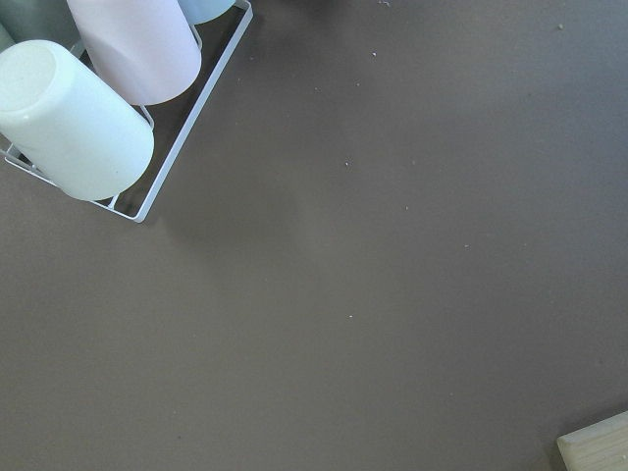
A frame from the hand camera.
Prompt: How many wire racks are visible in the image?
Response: There is one wire rack visible.

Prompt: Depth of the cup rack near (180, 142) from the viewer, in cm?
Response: 41.0cm.

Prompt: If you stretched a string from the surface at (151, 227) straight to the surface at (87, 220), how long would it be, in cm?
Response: 5.7cm.

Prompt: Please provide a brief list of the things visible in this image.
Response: Pastel cups, wire rack, dark surface, pale wood-like object

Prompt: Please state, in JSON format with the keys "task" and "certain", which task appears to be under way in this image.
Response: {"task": "possibly placing items on or removing them from a wire rack", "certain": false}

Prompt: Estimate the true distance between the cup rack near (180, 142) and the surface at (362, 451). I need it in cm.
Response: 30.6cm.

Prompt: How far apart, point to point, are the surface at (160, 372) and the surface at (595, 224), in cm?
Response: 39.7cm.

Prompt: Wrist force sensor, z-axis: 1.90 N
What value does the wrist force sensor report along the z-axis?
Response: The wrist force sensor reports 1.90 N along the z-axis.

